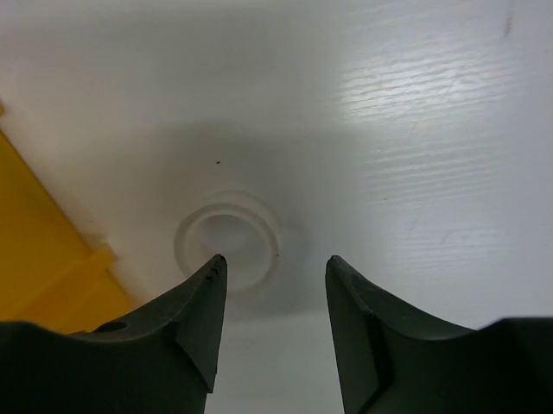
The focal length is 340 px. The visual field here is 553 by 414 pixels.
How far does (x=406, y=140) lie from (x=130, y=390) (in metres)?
0.140

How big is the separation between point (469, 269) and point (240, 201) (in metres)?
0.121

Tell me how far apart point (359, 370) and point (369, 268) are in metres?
0.093

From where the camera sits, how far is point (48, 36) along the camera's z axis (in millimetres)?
148

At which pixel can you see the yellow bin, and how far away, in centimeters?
(34, 250), 15.3 centimeters

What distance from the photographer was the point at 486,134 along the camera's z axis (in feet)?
0.487

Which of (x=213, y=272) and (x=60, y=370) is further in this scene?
(x=213, y=272)

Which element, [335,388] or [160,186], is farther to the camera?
[335,388]

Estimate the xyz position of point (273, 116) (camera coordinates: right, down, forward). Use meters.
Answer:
(-0.003, -0.042, 0.152)

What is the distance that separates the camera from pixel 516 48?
13.6 cm

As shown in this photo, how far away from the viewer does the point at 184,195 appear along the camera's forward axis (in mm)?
169

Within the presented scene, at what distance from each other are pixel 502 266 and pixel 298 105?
0.130 m

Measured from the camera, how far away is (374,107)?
0.486ft

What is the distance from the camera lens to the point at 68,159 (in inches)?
6.57

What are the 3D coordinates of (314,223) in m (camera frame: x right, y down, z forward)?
(0.017, 0.007, 0.169)

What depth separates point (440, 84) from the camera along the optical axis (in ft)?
0.469

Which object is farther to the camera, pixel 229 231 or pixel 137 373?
pixel 229 231

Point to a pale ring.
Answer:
(186, 246)

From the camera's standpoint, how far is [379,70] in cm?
14.3
